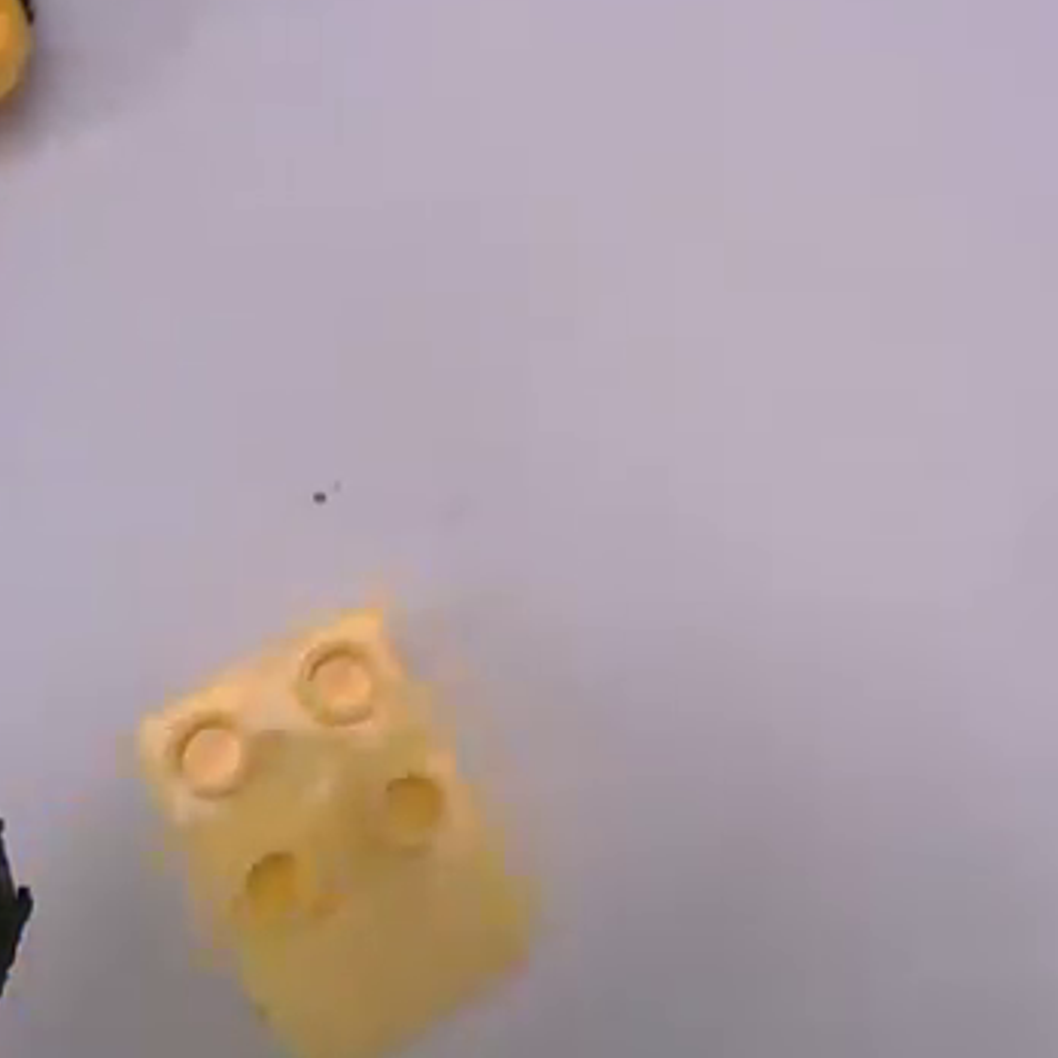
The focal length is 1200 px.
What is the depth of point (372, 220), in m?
0.180
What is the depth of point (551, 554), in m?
0.169
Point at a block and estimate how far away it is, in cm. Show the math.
Location: (366, 904)
Opposite edges: (242, 663), (425, 1028)
Span in the image = sqrt((425 - 242)^2 + (1028 - 663)^2) = 408 px
Actual span ≈ 4.5 cm
Depth = focal length * actual span / span in the image = 1200 * 4.5 / 408 = 13.2 cm
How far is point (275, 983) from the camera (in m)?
0.126
